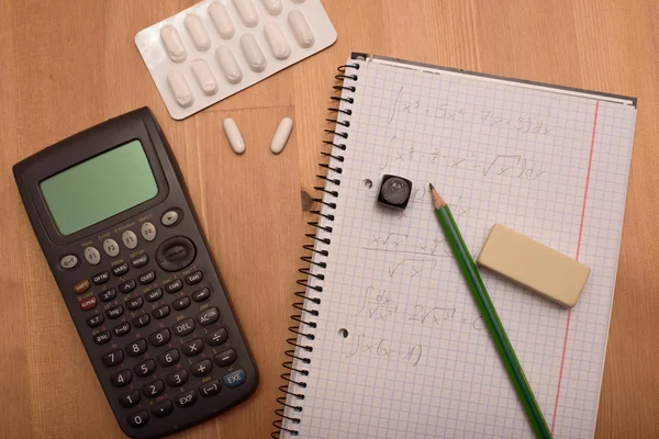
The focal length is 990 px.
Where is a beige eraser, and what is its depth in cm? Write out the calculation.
Pixel: (534, 266)
Endpoints: (486, 241), (582, 289)
Size in the image = sqrt((582 - 486)^2 + (289 - 241)^2) = 107 px
True size ≈ 6.0 cm
Distance from the camera = focal length * true size / size in the image = 990 * 6.0 / 107 = 55.5 cm
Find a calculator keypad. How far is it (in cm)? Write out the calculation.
Pixel: (143, 333)
Endpoints: (123, 232), (185, 407)
Size in the image = sqrt((185 - 123)^2 + (407 - 232)^2) = 186 px
True size ≈ 10.5 cm
Distance from the camera = focal length * true size / size in the image = 990 * 10.5 / 186 = 55.9 cm
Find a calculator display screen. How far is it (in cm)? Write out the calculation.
Pixel: (99, 188)
Endpoints: (48, 210), (149, 166)
Size in the image = sqrt((149 - 48)^2 + (210 - 166)^2) = 110 px
True size ≈ 6.3 cm
Distance from the camera = focal length * true size / size in the image = 990 * 6.3 / 110 = 56.7 cm
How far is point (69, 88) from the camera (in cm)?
58.8
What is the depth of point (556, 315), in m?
0.56
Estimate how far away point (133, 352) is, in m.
0.56
